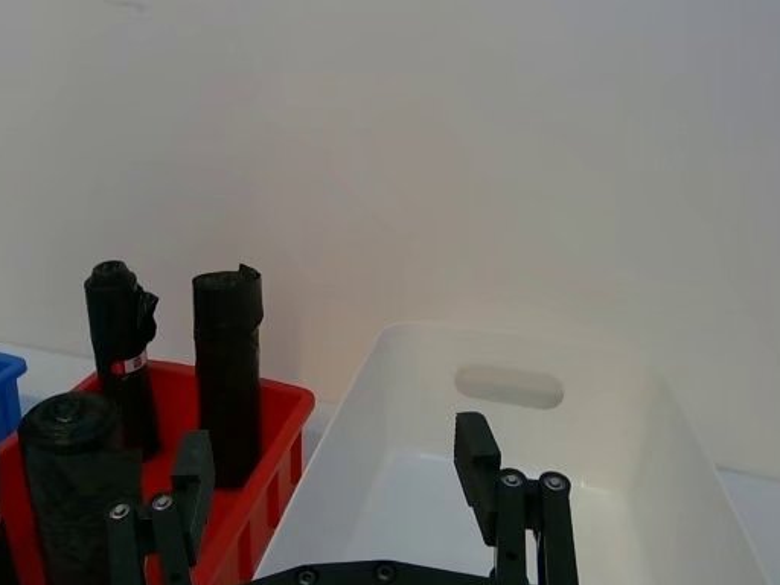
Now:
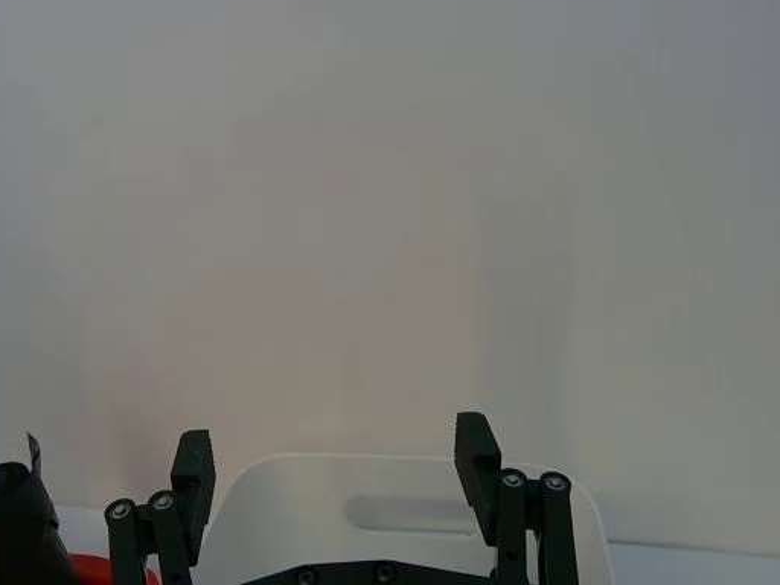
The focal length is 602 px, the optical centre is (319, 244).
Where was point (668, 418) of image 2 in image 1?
[712, 344]
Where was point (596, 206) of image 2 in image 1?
[686, 161]
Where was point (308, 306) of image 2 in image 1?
[455, 216]
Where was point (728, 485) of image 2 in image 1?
[751, 410]
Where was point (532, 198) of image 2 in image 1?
[641, 150]
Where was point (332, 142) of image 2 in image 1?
[508, 90]
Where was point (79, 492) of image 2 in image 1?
hidden
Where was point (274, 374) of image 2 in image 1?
[411, 271]
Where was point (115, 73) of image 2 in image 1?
[365, 19]
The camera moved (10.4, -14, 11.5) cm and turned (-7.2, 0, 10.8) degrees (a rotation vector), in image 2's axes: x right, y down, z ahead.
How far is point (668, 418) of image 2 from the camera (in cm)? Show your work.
In image 1: (712, 344)
Lens distortion: small
Without the rotation = (712, 344) rotated by (7.2, 0, -10.8) degrees = (715, 193)
Parallax in y = 193 - 418 = -225 px
Pixels from centre = 193 - 244 = -51 px
Depth = (focal length * move down - pixels from centre * move ahead) / parallax = (602 * (-14) - (-51) * 11.5) / (-225) = (-8428 - (-586.5)) / (-225) = -7841.5 / (-225) = 34.9 cm
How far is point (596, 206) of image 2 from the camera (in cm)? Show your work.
In image 1: (686, 161)
Lens distortion: small
Without the rotation = (686, 161) rotated by (7.2, 0, -10.8) degrees = (668, 12)
Parallax in y = 12 - 206 = -194 px
Pixels from centre = 12 - 244 = -232 px
Depth = (focal length * move down - pixels from centre * move ahead) / parallax = (602 * (-14) - (-232) * 11.5) / (-194) = (-8428 - (-2668)) / (-194) = -5760 / (-194) = 29.7 cm
